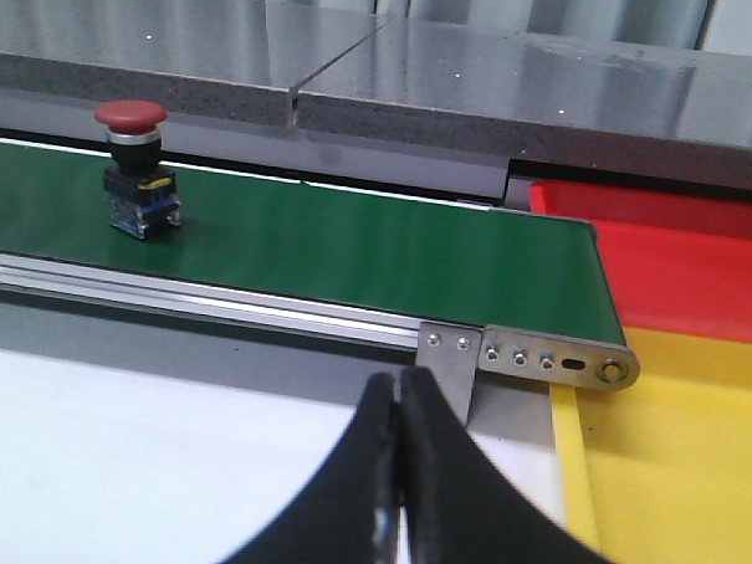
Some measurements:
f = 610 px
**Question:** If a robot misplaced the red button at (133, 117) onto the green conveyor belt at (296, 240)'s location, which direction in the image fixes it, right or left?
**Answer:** Left

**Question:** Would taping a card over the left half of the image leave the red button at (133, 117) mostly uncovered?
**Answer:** No

